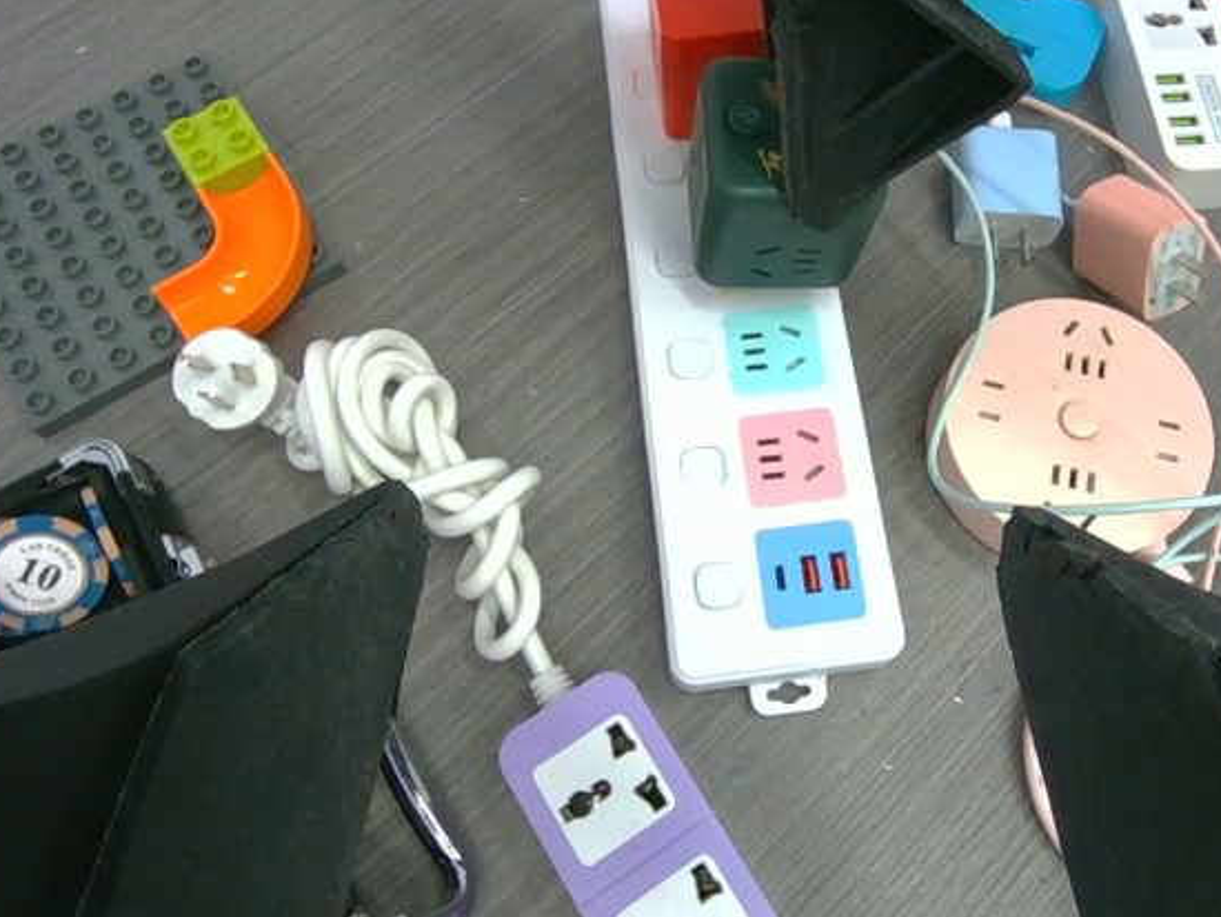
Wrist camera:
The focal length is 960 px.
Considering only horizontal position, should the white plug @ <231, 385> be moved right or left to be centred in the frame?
right

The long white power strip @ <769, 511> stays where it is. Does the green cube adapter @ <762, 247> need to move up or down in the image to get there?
down

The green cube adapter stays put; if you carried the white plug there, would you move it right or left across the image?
right

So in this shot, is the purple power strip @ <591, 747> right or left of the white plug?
right

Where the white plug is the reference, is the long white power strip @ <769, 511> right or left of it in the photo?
right

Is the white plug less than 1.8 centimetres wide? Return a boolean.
false

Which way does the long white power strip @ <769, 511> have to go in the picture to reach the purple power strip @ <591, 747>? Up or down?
down

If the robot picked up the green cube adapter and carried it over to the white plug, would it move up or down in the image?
down

